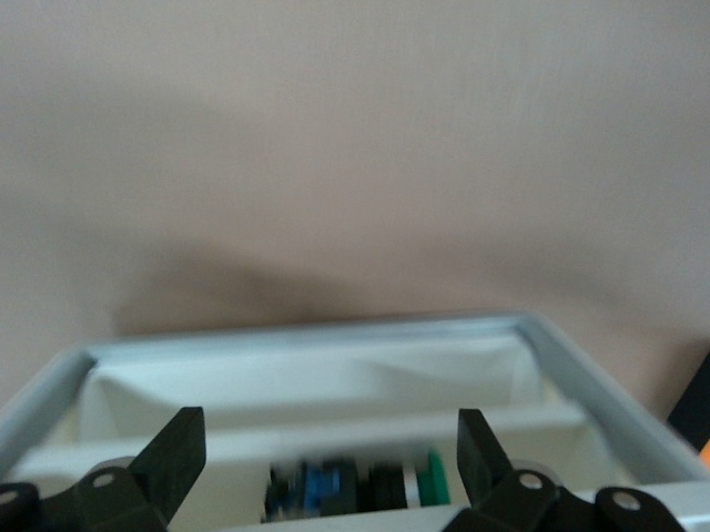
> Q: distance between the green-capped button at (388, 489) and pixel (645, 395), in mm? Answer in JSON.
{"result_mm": 232}
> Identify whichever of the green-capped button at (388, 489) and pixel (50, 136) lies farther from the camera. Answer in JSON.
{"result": "pixel (50, 136)"}
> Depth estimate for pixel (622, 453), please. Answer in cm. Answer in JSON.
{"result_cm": 18}
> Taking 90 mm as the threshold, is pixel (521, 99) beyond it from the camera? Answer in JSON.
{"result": true}
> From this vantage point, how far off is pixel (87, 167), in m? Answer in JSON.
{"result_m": 0.23}
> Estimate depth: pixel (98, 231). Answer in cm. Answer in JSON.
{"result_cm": 24}
